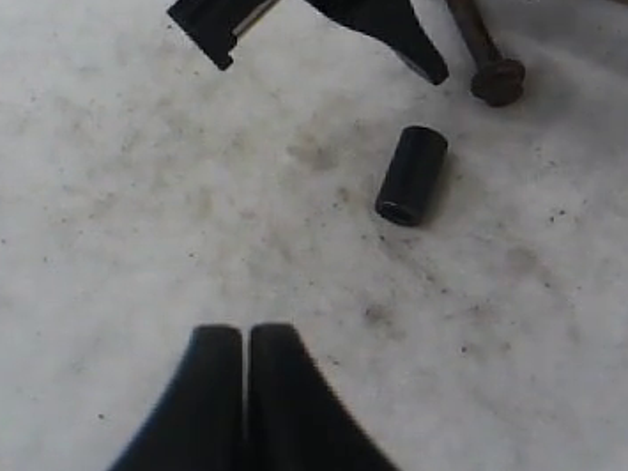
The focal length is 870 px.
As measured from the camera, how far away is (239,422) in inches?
3.89

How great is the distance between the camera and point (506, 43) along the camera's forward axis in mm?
349

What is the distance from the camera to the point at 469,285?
0.312 m

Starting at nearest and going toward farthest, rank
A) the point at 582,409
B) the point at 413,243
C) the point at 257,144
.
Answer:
the point at 582,409 < the point at 413,243 < the point at 257,144

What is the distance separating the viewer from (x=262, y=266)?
0.332 meters

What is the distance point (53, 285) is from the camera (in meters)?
0.349

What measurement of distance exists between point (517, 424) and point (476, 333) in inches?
1.23

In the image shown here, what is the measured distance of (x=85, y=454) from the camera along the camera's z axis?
0.317m

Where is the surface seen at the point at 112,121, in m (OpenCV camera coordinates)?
(-0.090, -0.050, 0.377)

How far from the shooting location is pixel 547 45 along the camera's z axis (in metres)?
0.344

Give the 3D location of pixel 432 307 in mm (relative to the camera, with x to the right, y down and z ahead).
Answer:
(41, 25, 312)

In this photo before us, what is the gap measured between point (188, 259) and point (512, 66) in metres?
0.144

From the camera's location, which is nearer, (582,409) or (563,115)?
(582,409)

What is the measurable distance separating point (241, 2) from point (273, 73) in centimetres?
12.1

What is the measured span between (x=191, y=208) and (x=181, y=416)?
263mm

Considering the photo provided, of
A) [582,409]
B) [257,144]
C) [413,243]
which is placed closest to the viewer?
[582,409]

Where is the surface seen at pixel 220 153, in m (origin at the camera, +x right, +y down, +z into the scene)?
(-0.039, -0.034, 0.358)

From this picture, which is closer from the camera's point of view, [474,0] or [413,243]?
[413,243]

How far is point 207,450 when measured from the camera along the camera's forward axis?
0.086m

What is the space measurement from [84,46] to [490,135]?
19.5 centimetres

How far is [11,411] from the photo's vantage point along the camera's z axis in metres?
0.330

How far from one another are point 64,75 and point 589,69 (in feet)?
0.753

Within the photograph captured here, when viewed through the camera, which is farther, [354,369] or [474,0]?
[474,0]
